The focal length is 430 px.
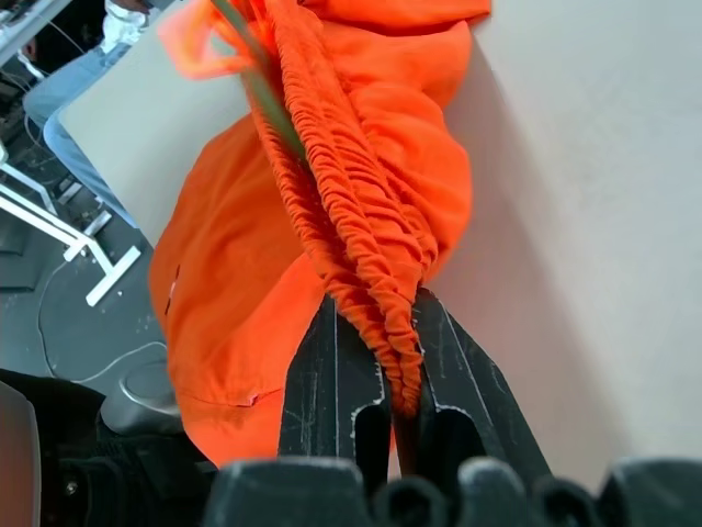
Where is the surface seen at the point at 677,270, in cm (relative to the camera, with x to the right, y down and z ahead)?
(13.0, 0.4, 16.9)

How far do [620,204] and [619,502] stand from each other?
176 millimetres

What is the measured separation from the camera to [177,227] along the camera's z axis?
287mm

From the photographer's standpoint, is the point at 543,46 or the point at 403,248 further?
the point at 543,46

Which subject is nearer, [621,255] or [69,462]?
[621,255]

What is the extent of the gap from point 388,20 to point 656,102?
0.16 m

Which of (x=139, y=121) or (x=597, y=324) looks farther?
(x=139, y=121)

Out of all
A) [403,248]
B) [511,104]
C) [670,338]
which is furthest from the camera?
[511,104]

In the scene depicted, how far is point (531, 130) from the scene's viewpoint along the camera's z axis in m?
0.23

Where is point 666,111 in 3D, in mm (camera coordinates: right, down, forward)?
(149, -70, 200)

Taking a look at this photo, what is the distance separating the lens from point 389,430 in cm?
6.1

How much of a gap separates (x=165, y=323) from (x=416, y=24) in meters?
0.24

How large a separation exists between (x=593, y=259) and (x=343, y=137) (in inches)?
5.69

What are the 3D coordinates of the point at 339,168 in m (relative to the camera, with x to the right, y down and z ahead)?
(-0.001, -0.017, 0.079)

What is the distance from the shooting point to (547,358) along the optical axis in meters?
0.18

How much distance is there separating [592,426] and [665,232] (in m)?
0.09

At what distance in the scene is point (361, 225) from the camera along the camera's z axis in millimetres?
72

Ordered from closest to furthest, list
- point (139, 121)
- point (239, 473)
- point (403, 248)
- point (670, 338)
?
point (239, 473)
point (403, 248)
point (670, 338)
point (139, 121)

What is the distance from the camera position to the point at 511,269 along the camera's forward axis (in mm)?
200

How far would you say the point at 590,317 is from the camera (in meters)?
0.17

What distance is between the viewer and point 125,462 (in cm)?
33.5

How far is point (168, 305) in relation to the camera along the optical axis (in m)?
0.25

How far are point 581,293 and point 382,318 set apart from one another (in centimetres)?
14.6
